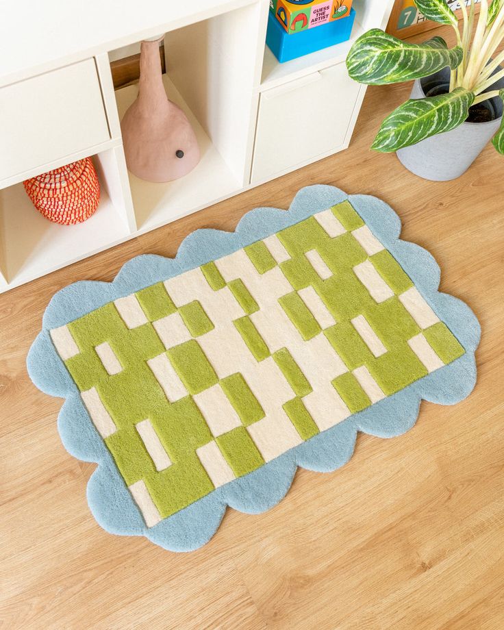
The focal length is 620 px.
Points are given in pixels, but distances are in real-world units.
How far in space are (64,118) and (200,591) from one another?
0.95 metres

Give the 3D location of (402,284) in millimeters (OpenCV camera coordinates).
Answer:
(381, -77, 1555)

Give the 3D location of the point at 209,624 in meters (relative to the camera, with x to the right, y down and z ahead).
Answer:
(-0.08, 0.61, 1.21)

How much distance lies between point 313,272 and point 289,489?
54 centimetres

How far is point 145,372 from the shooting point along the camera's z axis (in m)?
1.40

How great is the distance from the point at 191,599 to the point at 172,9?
1109 mm

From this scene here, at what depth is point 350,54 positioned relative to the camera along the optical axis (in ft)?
4.23

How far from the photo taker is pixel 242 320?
1.47m

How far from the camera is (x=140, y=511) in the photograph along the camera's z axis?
1.27 meters

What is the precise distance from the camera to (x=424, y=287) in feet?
5.11

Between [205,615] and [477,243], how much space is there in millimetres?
1134

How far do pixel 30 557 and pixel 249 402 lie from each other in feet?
1.80

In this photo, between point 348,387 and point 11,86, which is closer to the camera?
point 11,86

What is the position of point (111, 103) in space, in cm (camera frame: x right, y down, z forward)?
(-26, -39, 114)

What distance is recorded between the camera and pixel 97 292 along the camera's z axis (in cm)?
148

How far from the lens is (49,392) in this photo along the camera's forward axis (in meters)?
1.36

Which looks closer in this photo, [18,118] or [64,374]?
[18,118]

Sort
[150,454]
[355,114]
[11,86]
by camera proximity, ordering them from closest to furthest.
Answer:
[11,86], [150,454], [355,114]

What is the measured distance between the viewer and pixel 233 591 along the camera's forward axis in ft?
4.06

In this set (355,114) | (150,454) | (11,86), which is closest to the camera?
(11,86)

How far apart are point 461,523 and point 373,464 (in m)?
0.22

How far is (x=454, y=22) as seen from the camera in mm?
1364

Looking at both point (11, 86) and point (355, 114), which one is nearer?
point (11, 86)
